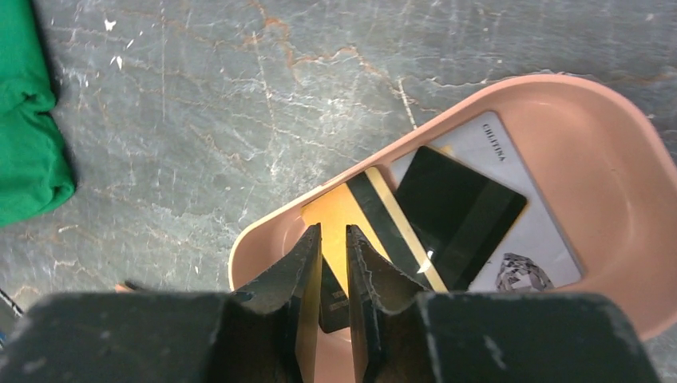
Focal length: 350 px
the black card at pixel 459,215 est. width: 2.1 inches
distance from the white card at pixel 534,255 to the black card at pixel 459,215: 1.5 inches
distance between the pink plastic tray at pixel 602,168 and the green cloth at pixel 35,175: 16.3 inches
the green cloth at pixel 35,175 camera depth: 12.0 inches
